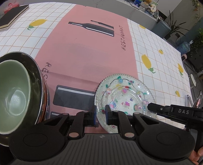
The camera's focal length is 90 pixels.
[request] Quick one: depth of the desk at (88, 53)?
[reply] 0.246m or so.
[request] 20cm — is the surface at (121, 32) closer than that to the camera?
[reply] Nope
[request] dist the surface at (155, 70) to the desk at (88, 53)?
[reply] Close to 0.257m.
